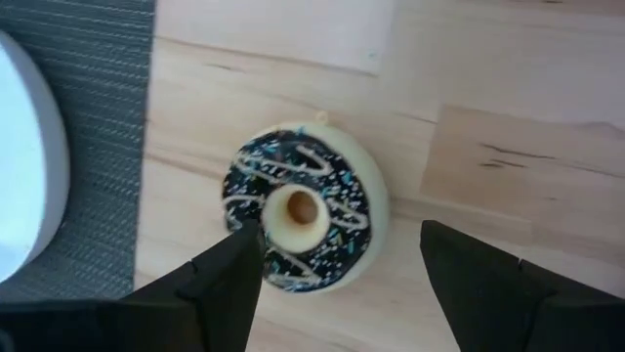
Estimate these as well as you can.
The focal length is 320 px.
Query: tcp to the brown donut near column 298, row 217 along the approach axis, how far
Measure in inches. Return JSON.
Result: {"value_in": 1.5}
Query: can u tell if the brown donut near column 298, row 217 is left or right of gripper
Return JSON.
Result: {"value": "left"}
